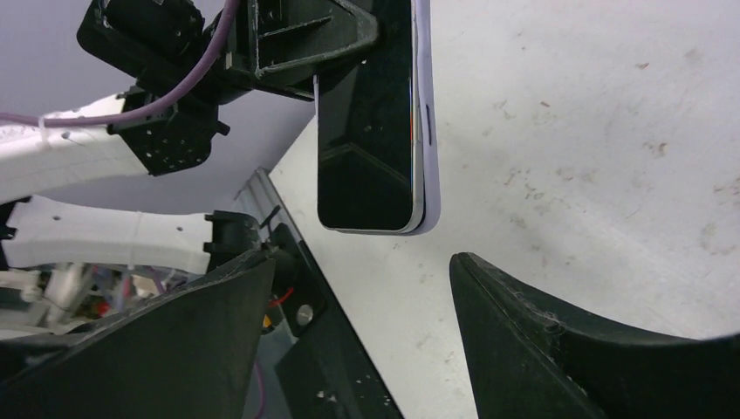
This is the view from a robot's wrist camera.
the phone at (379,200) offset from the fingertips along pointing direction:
43 mm.
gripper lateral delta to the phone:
Right 9 mm.
